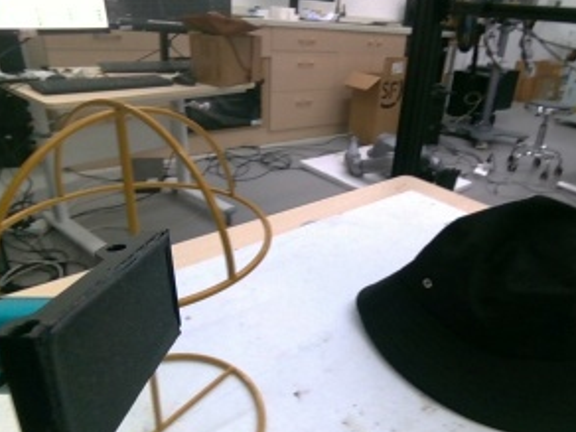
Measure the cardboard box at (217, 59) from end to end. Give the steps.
Actual size ≈ 24.6 cm
Edges: (192, 59), (257, 59)
Size in the image = 257 − 192 = 65 px
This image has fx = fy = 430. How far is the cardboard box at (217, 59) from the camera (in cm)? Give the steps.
Distance = focal length × actual size ÷ size in the image = 430 × 24.6 ÷ 65 = 162.7 cm
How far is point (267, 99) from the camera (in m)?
2.887
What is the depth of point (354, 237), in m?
0.649
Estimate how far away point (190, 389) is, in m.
0.376
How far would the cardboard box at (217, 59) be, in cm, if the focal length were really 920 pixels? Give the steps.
Distance = focal length × actual size ÷ size in the image = 920 × 24.6 ÷ 65 = 348.2 cm
